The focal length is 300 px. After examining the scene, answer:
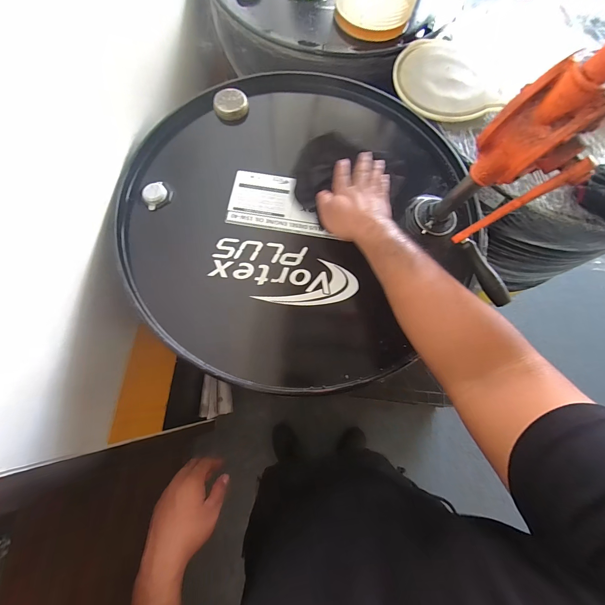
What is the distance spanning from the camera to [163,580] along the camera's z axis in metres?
0.347

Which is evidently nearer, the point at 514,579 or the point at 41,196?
the point at 514,579

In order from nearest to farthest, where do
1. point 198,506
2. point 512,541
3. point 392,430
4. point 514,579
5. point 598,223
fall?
point 514,579 → point 512,541 → point 198,506 → point 598,223 → point 392,430

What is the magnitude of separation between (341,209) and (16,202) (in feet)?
1.906

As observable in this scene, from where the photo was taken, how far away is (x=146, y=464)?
2.863 feet

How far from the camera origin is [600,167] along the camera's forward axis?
54.3 centimetres

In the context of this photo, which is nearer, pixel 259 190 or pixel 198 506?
pixel 198 506

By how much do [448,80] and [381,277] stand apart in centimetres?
46.6

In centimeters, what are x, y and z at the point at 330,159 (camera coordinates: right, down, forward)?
(4.8, -24.2, 51.7)

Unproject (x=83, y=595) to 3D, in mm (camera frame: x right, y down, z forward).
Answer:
(-472, 633, 657)

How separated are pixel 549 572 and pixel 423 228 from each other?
41.0 cm

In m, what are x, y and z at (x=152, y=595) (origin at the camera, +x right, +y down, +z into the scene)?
(-0.166, 0.324, 0.336)

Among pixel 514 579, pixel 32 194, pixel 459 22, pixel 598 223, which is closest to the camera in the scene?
pixel 514 579

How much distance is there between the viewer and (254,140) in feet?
4.657

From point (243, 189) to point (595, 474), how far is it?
52.1 cm

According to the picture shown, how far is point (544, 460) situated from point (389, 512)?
0.182 m

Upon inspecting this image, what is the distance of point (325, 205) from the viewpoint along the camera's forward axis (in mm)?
457

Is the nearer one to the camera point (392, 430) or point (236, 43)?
point (236, 43)

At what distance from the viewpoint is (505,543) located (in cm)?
21.9

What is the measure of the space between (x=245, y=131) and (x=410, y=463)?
5.357ft

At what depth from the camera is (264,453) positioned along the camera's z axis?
140.9cm

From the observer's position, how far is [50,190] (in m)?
0.604

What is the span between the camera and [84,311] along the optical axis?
465 mm
